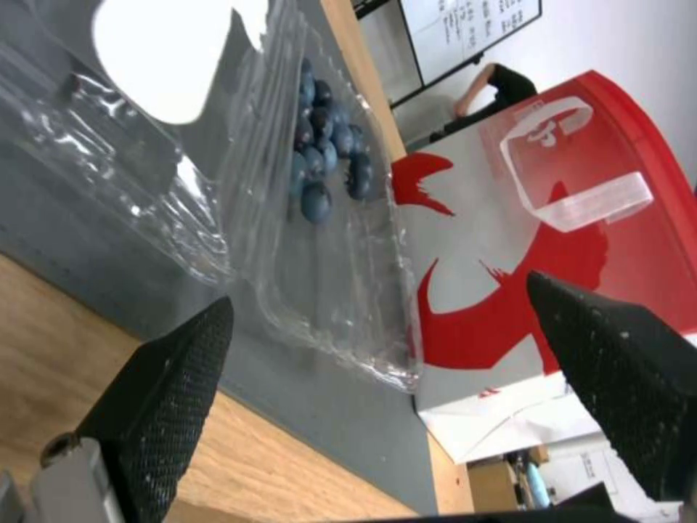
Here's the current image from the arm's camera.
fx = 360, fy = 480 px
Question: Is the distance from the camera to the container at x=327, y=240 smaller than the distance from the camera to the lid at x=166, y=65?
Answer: No

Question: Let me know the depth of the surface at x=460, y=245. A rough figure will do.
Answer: ~41 centimeters

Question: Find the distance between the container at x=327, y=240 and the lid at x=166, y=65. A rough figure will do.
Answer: ~15 centimeters

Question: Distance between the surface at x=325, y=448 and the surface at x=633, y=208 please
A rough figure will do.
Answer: ~33 centimeters

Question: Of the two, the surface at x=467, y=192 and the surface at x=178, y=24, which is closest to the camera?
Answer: The surface at x=178, y=24

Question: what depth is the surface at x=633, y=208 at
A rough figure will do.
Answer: ~33 centimeters

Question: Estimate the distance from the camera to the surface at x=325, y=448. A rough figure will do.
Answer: ~20 centimeters

